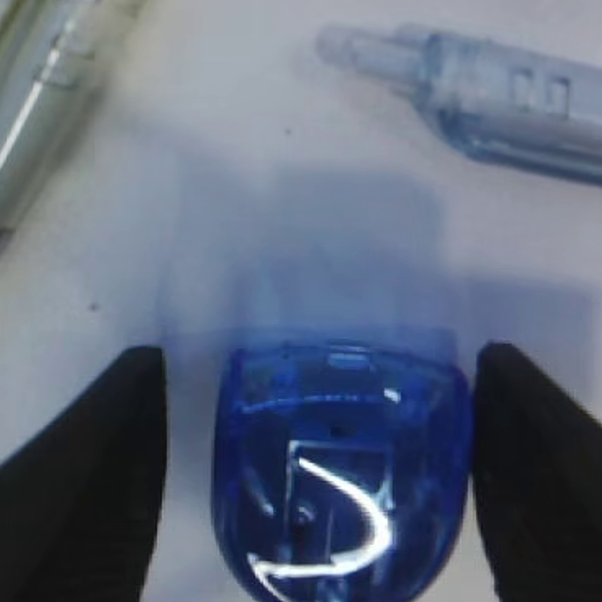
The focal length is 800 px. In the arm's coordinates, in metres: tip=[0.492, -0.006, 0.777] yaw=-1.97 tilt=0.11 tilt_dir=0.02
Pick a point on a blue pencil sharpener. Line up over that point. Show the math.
Blue pencil sharpener: at (342, 442)
Spot straight below the gripper: (320, 403)
Offset right in the picture ≈ 0.003 m
Offset up in the picture ≈ 0.000 m
Picture right, in the arm's axes = (cos(yaw), sin(yaw)) = (cos(-1.97), sin(-1.97)) = (-0.389, -0.921)
Picture up, in the arm's axes = (-sin(yaw), cos(yaw)) = (0.921, -0.389)
Move = offset right × picture right + offset up × picture up = 0.003 × (-0.389, -0.921) + 0.000 × (0.921, -0.389) = (-0.001, -0.003) m
Target = tip + move = (0.492, -0.006) + (-0.001, -0.003) = (0.491, -0.009) m
Length of the move = √((-0.001)² + (-0.003)²) = 0.003 m
Lined up to begin with (within 0.02 m)? 0.003 < 0.02, so yes
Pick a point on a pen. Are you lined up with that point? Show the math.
Pen: at (77, 4)
Spot straight below the gripper: (320, 403)
Offset right in the picture ≈ -0.032 m
Offset up in the picture ≈ 0.058 m
Picture right, in the arm's axes = (cos(yaw), sin(yaw)) = (cos(-1.97), sin(-1.97)) = (-0.389, -0.921)
Picture up, in the arm's axes = (-sin(yaw), cos(yaw)) = (0.921, -0.389)
Move = offset right × picture right + offset up × picture up = -0.032 × (-0.389, -0.921) + 0.058 × (0.921, -0.389) = (0.066, 0.007) m
Target = tip + move = (0.492, -0.006) + (0.066, 0.007) = (0.558, 0.001) m
Length of the move = √(0.066² + 0.007²) = 0.066 m
Lined up (within 0.02 m)? 0.066 ≥ 0.02, so no
